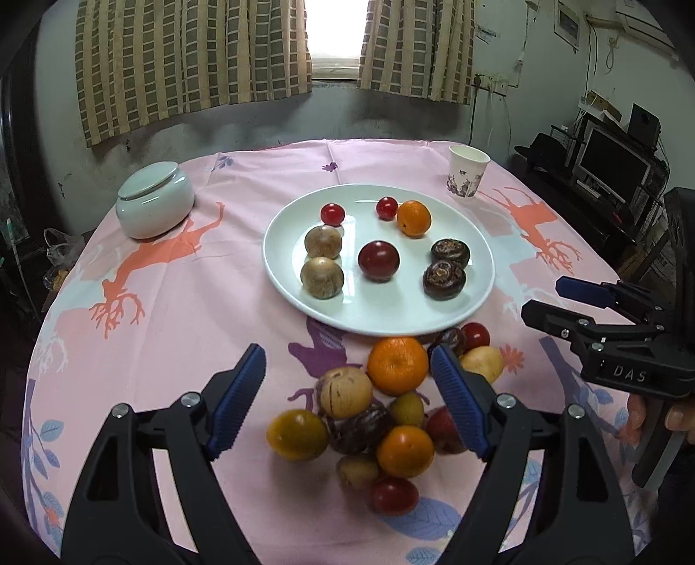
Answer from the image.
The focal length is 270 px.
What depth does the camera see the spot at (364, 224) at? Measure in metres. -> Its depth is about 0.347 m.
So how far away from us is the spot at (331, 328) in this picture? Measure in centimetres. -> It's roughly 23.8 cm from the lens.
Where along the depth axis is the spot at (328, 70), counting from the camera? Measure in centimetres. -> About 76.5 cm.
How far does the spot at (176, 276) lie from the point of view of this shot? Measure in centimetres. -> Roughly 27.1 cm.
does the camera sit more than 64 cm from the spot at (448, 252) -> nope
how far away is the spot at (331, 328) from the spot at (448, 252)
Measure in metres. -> Roughly 0.149 m in a straight line.
